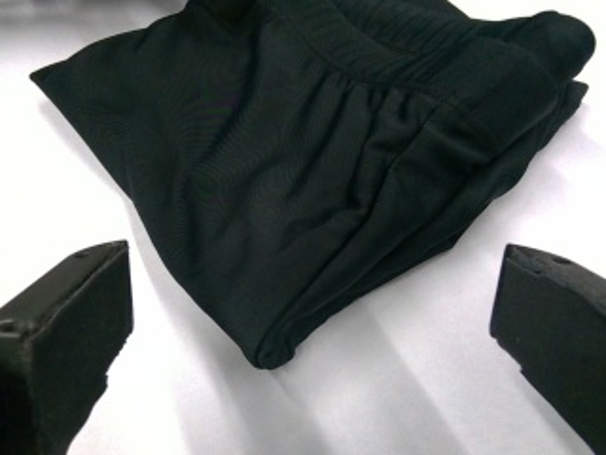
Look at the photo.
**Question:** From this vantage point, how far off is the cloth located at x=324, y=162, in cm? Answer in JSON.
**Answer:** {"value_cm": 14.8}

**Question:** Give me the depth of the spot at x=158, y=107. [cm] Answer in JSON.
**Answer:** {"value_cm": 18.7}

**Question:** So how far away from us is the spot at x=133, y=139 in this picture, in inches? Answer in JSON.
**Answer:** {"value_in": 6.9}

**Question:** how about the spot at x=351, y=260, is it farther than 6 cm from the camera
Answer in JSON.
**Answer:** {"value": true}

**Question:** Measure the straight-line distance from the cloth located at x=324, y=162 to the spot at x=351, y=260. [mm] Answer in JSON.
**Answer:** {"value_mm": 41}

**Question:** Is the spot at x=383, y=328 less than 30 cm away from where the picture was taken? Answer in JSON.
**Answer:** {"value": true}

